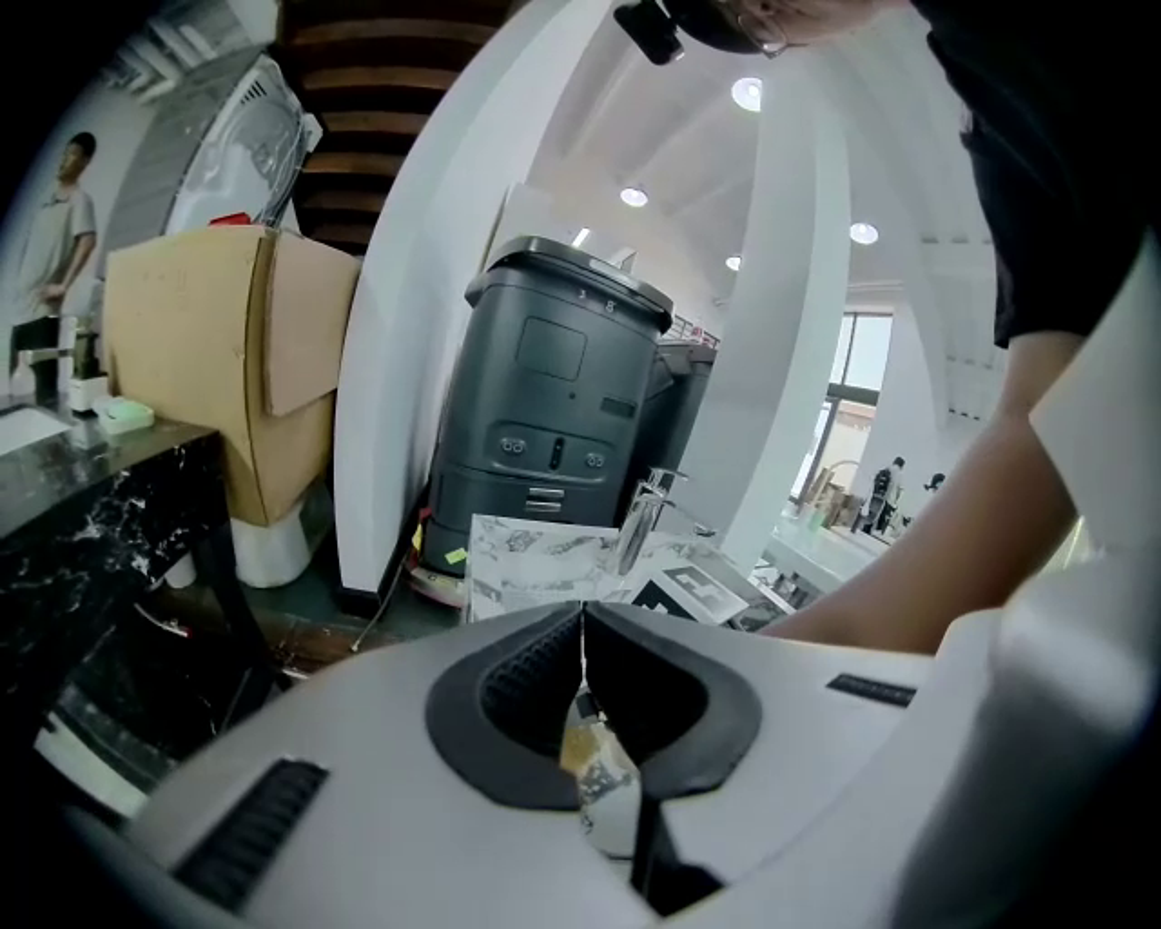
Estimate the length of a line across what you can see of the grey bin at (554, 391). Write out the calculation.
True size ~ 52.6 cm
Opposite edges: (448, 393), (633, 445)
Apparent size = sqrt((633 - 448)**2 + (445 - 393)**2) = 192 px
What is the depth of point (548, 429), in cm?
67.7
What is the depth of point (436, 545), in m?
0.705
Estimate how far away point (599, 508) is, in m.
0.822
